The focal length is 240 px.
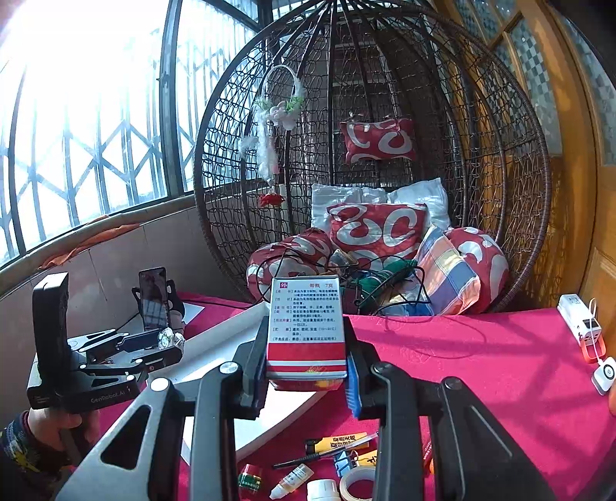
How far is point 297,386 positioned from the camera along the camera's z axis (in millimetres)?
88

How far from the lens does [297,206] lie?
961 mm

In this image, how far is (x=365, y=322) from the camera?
464 millimetres

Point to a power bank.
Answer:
(581, 326)

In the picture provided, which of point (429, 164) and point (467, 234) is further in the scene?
point (429, 164)

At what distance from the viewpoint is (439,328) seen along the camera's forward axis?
39.8 cm

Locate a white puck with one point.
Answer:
(605, 374)

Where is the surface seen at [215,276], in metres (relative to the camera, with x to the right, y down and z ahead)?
(-0.348, 0.065, 0.870)

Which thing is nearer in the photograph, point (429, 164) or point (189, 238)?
point (189, 238)

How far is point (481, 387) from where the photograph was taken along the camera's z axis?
0.247 m

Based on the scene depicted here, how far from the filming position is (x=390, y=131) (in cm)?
78.8

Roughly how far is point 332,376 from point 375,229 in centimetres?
80.2

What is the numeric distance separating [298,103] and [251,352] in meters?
0.651

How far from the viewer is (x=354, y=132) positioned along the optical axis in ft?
2.810

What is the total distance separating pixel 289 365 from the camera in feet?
0.276

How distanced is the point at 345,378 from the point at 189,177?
0.988m

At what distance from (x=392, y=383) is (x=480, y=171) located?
870mm

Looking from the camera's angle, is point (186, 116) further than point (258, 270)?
Yes

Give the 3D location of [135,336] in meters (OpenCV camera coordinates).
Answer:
(-0.189, 0.085, 0.203)
